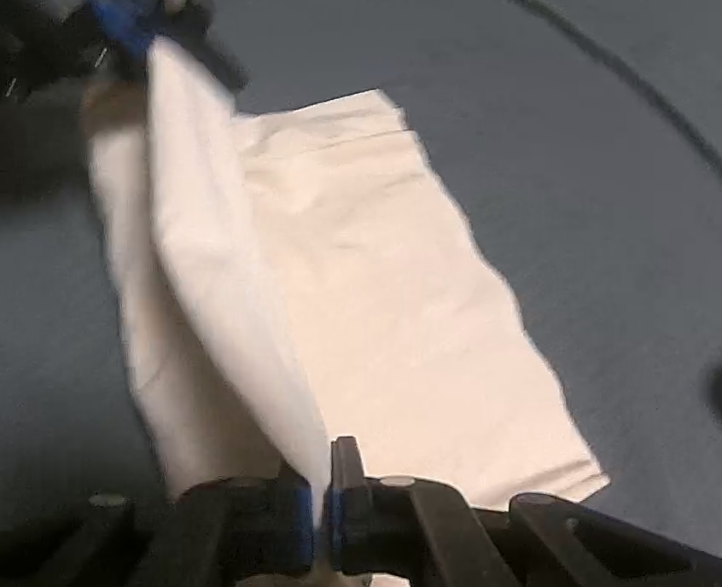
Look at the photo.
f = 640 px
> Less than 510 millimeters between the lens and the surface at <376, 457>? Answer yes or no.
yes
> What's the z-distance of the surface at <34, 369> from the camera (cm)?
Estimated at 22.1 centimeters.
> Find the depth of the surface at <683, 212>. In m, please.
Depth: 0.317 meters.
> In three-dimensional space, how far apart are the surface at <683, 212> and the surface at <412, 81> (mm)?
The distance is about 164 millimeters.
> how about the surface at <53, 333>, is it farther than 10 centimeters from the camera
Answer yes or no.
yes
